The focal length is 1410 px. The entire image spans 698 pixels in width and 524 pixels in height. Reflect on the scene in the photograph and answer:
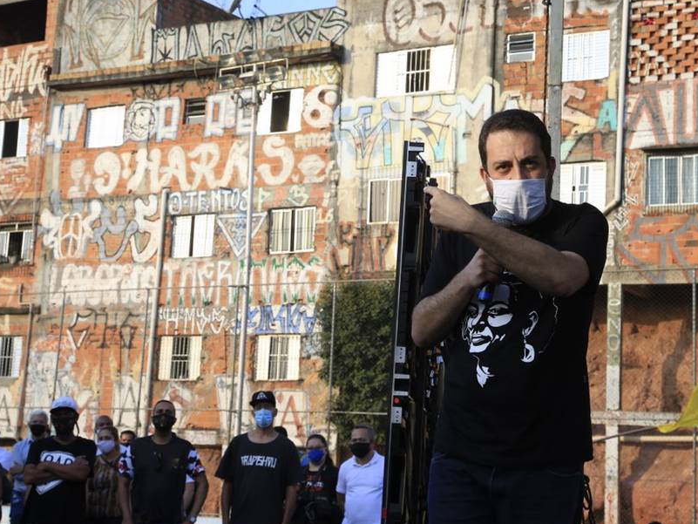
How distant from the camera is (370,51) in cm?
3922

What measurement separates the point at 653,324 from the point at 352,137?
10.1m

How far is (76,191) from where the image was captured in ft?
142

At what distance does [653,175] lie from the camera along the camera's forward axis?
113ft

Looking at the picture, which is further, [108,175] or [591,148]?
[108,175]

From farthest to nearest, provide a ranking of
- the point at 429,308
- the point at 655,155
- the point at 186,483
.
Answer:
1. the point at 655,155
2. the point at 186,483
3. the point at 429,308

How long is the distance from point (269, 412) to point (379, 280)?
2172 cm

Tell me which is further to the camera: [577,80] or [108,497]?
[577,80]

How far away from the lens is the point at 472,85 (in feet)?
123

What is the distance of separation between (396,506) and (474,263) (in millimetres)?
1718

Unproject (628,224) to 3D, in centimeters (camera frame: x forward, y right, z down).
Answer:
(3402, 678, -91)

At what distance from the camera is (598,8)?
35816mm

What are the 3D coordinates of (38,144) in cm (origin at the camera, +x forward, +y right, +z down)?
(4452, -974, -369)

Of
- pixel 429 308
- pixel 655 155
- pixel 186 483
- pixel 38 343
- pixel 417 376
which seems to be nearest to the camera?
pixel 429 308

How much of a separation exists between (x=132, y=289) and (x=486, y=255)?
124 ft

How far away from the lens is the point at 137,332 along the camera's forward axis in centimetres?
4061

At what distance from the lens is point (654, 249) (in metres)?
33.5

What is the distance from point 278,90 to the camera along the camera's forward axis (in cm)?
4044

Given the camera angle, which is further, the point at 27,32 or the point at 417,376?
the point at 27,32

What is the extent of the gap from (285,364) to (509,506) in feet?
112

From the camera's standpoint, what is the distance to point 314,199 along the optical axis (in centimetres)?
3923

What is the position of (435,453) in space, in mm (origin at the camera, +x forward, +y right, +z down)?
(4295, 263, 585)

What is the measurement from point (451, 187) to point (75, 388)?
41.8 ft
